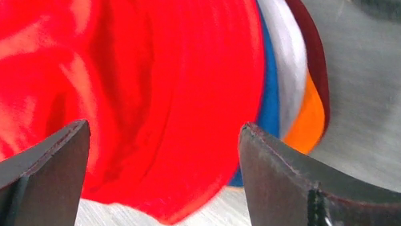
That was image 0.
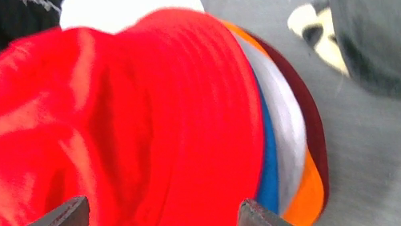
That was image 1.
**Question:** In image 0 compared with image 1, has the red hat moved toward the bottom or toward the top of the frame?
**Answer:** toward the top

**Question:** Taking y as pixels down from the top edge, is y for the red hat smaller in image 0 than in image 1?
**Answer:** yes

